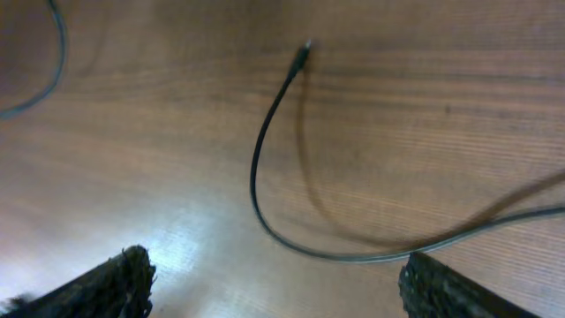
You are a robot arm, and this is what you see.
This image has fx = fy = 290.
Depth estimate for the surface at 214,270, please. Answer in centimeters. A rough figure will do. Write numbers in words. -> twenty-six centimetres
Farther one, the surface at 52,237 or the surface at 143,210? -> the surface at 52,237
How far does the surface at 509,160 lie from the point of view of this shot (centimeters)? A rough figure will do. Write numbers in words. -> sixteen centimetres
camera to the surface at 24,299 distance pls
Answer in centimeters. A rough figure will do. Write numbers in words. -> forty-six centimetres
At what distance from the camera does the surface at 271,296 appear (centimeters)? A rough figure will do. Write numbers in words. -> twenty-three centimetres
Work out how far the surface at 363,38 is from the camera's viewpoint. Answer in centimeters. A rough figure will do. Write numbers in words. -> twenty-one centimetres
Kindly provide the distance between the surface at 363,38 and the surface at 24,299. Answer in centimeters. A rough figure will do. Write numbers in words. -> sixty-two centimetres
